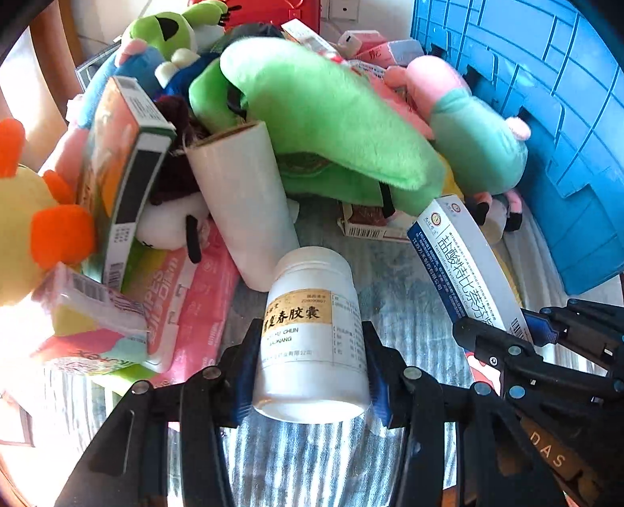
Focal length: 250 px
Which sits in front relative to the camera, the surface at (415, 282) or the surface at (238, 244)?
=> surface at (238, 244)
Which sits in front relative to the camera, the surface at (172, 258) or the surface at (429, 389)?
=> surface at (429, 389)
If I'm looking through this camera, how far away is the surface at (254, 292), in centimetres? Round it. Just the number.
=> 17
distance from camera to the surface at (433, 302), in centimetres? Round it. Just the number.
=> 17
Looking at this photo, what's the depth of the surface at (200, 271), in centimetres? Round it. Just the number.
=> 15
